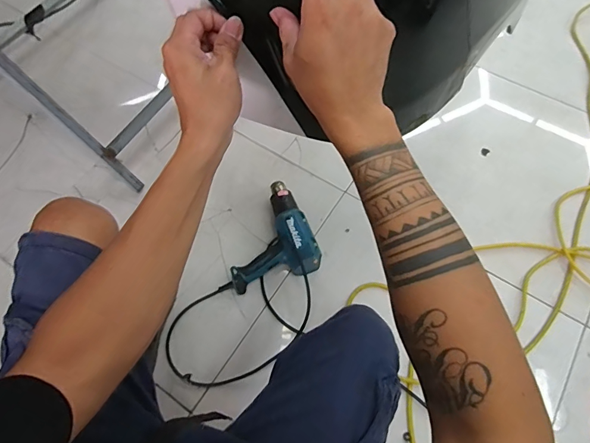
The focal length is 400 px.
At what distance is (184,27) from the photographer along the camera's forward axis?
0.33 m

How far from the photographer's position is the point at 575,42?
1.24 meters

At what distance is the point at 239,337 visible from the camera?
0.88 metres

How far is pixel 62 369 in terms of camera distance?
304 mm

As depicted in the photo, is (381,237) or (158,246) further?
(158,246)

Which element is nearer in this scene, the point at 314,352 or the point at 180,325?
the point at 314,352

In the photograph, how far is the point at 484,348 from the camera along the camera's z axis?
237mm

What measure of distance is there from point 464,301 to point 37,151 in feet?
3.92

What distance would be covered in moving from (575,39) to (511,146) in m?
0.52

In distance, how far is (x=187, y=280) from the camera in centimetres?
93.0

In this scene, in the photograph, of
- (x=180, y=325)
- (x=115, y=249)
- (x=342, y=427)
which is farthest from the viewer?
(x=180, y=325)

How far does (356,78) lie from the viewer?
0.29 metres

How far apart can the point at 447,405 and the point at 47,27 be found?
5.152 feet

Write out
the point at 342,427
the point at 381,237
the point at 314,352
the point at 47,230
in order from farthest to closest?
the point at 314,352
the point at 342,427
the point at 47,230
the point at 381,237

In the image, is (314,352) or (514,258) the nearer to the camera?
(314,352)

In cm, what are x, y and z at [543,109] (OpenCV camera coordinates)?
(74.2, -33.6, 117.4)

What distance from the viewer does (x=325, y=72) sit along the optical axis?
285 millimetres

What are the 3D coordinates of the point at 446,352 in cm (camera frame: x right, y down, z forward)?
(9.2, 7.9, 24.6)

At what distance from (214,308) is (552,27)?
1370mm

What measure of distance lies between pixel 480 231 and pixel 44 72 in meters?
1.33

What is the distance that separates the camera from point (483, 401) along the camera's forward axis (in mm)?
231

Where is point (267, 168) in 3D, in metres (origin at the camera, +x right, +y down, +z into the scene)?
(-0.073, -0.141, 1.046)

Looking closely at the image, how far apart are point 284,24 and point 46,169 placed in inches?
39.39
